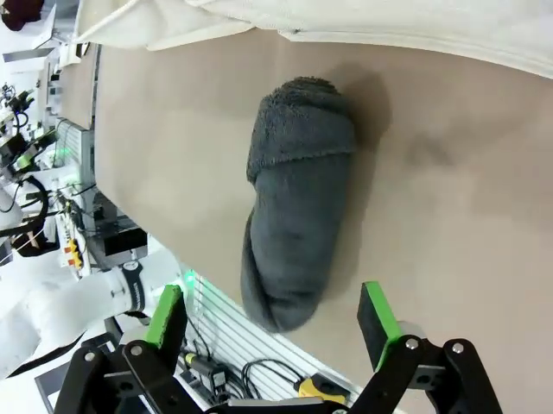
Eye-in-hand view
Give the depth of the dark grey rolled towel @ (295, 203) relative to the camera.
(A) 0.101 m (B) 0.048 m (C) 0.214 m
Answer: C
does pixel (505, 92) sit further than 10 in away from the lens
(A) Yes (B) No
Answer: B
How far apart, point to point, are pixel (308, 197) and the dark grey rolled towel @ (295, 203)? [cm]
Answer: 1.0 cm
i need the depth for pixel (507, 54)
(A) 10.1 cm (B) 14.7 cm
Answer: B
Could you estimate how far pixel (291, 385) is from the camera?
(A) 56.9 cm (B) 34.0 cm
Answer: A
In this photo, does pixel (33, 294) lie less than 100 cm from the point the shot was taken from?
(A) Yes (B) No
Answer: A
